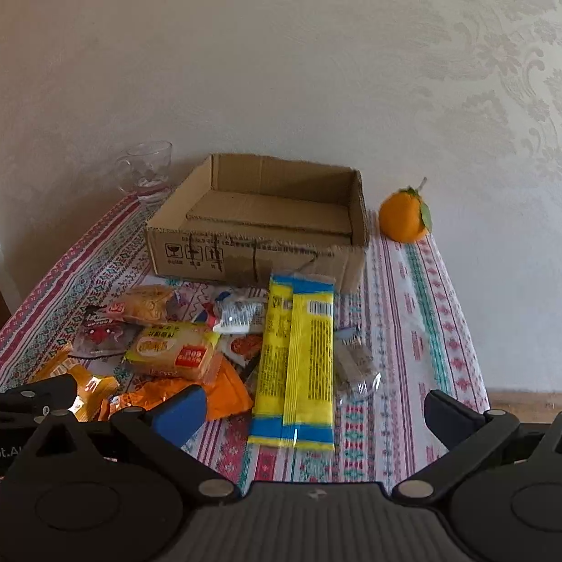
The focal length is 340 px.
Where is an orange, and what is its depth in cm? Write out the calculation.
Location: (403, 218)
Endpoints: (401, 188), (406, 243)
Span in the image = √((406 - 401)² + (243 - 188)²) = 55 px
True span ≈ 8.7 cm
Distance from the camera = focal length · true span / span in the image = 340 · 8.7 / 55 = 53.8 cm
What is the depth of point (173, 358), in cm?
26.4
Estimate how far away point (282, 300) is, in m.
0.331
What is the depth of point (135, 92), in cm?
44.2
